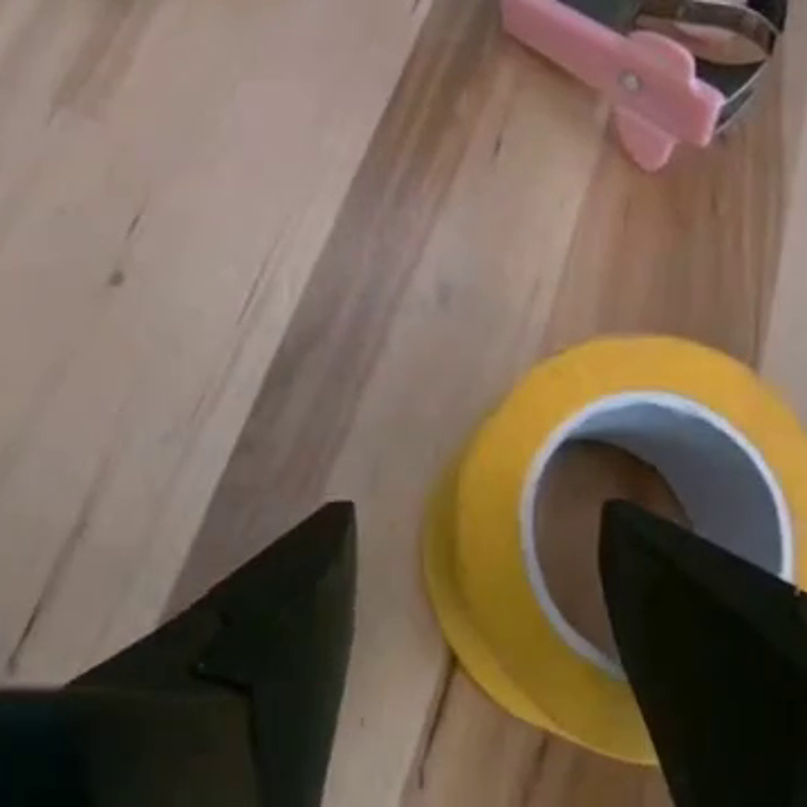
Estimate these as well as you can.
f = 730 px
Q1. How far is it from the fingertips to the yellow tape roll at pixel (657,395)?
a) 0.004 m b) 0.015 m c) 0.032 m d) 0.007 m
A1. c)

